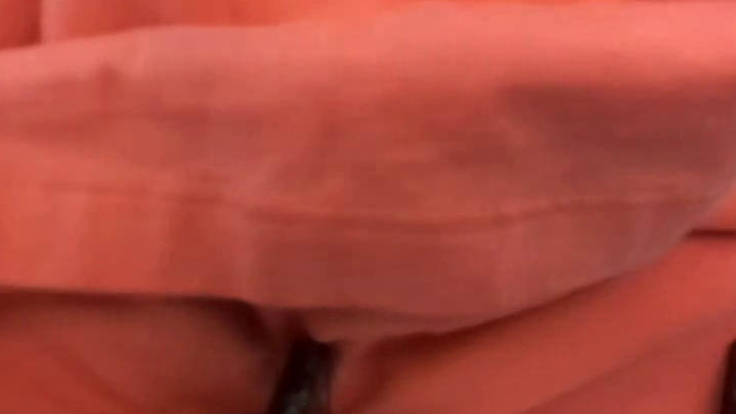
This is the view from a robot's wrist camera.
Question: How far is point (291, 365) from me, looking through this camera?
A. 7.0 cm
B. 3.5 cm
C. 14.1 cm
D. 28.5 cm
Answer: C

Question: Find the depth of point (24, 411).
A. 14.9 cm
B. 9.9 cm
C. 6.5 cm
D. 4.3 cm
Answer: A

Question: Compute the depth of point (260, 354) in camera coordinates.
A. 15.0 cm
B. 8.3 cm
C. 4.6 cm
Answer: A

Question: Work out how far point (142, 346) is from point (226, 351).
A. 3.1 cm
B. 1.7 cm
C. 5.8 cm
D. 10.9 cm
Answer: B

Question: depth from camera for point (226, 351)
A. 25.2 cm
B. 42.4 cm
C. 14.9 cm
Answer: C

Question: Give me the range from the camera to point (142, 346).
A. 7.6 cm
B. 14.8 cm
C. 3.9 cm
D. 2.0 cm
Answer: B

